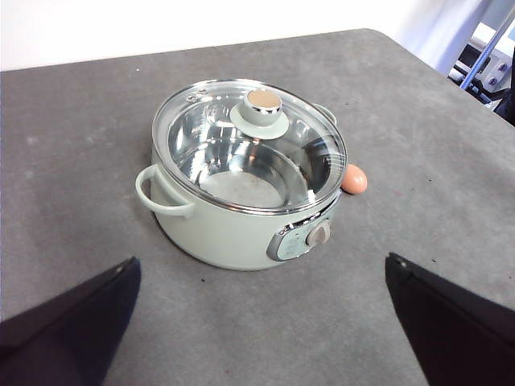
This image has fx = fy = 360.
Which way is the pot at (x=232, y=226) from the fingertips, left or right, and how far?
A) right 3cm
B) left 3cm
B)

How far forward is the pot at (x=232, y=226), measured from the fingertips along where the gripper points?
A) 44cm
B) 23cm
B)

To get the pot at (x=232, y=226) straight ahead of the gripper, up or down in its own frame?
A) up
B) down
B)

